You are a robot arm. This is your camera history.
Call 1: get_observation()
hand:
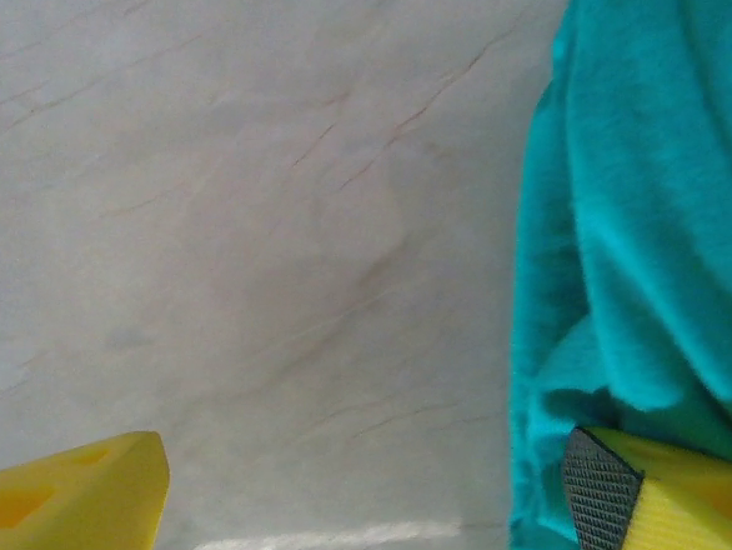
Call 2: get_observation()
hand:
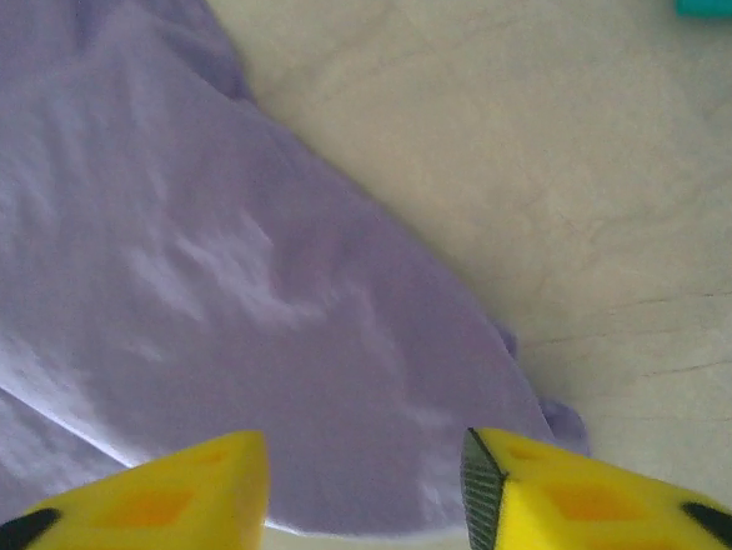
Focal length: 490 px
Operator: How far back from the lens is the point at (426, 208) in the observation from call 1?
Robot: About 10.4 centimeters.
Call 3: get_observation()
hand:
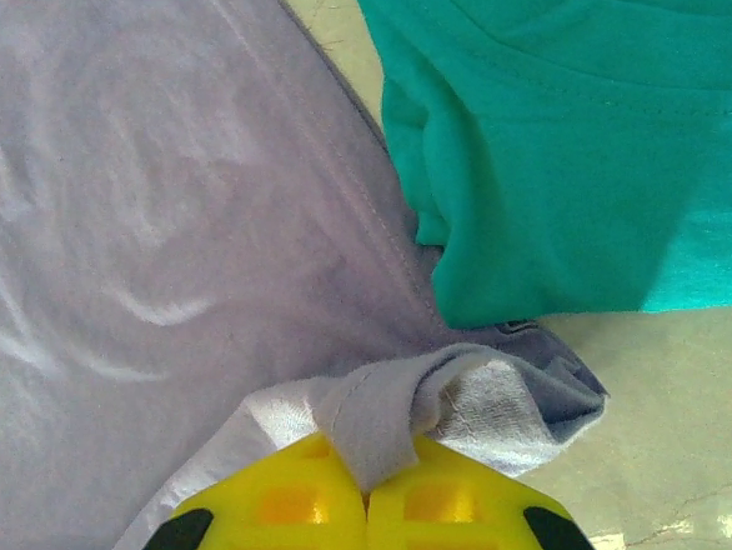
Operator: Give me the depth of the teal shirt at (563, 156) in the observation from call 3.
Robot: 12.2 centimeters, roughly.
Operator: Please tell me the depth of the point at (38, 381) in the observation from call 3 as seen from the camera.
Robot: Roughly 27.2 centimeters from the viewpoint.
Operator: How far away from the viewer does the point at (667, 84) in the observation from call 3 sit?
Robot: Roughly 11.2 centimeters.
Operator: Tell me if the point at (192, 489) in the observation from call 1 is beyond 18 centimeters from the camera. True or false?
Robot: False.
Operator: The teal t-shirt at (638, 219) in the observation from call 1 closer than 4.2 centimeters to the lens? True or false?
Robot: False.
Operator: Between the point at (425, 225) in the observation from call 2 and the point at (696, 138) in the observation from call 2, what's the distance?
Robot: Roughly 9.7 centimeters.
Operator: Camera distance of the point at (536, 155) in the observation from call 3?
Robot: 12.4 centimeters, roughly.
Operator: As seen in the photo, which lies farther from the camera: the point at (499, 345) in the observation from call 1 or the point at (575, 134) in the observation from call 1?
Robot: The point at (499, 345) in the observation from call 1 lies farther out.
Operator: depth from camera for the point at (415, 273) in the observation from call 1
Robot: The depth is 10.7 centimeters.
